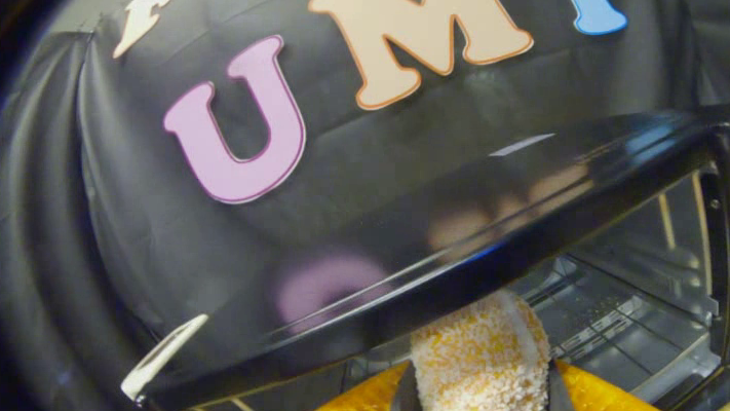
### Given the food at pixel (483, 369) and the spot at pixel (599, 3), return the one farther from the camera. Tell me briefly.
The spot at pixel (599, 3) is further away.

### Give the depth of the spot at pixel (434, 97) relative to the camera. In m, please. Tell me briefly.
Roughly 0.565 metres.

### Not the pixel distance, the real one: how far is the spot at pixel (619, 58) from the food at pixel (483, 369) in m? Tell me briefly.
Around 0.777 metres, point to point.

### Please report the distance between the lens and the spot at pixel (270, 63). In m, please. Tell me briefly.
I'd say 0.578 metres.

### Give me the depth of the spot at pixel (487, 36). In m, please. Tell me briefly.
The spot at pixel (487, 36) sits about 0.536 metres away.

